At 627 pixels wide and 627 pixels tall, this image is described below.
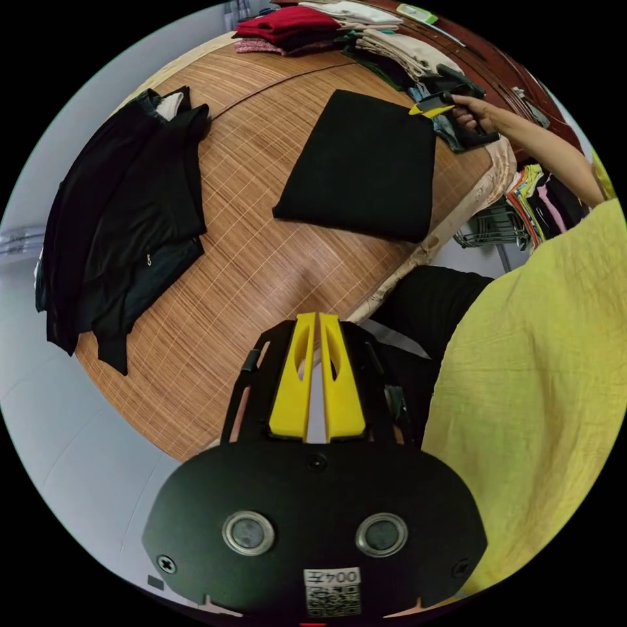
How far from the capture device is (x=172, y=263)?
37.2cm

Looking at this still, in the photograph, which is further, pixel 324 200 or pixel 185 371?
pixel 185 371

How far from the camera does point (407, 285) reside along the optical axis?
418 mm

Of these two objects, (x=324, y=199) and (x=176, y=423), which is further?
(x=176, y=423)

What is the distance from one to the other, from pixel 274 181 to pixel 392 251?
0.355 meters

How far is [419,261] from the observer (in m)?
0.463

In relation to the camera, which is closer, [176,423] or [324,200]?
[324,200]

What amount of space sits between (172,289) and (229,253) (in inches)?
7.74

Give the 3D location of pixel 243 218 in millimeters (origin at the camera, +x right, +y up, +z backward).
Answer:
(-178, 250, -398)

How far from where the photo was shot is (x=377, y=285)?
467mm

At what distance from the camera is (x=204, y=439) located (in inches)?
21.33

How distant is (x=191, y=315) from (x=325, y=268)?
383mm

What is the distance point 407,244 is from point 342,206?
0.712ft

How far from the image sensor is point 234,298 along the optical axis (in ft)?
1.451

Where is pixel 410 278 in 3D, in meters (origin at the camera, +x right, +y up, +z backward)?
(0.240, 0.103, -0.423)

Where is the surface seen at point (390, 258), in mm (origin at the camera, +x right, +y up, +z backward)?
(199, 160, -452)

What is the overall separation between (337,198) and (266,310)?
313 mm

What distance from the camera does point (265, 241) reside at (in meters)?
0.418

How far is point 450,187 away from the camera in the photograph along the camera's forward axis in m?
0.407

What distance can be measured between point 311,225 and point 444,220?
41.0 cm

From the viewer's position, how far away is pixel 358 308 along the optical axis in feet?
1.561
